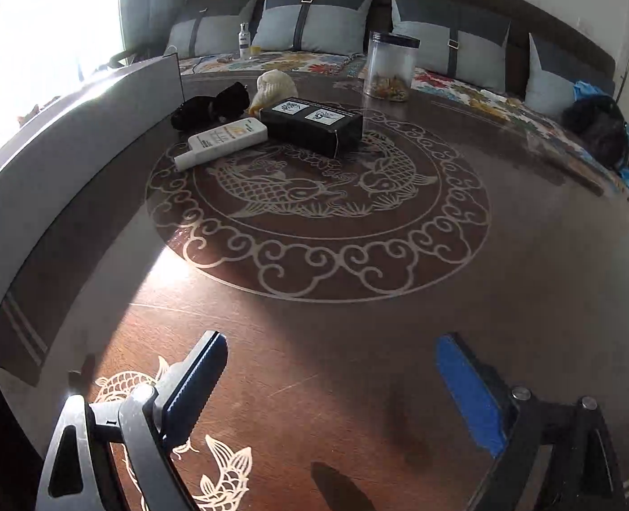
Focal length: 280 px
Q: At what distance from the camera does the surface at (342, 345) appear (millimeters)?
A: ~150 mm
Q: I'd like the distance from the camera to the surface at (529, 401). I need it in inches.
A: ~2.2 in
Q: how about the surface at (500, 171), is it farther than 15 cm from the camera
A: yes
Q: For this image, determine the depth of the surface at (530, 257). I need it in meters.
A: ~0.192 m
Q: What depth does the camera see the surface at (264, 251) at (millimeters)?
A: ~192 mm
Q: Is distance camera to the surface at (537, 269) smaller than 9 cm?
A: no
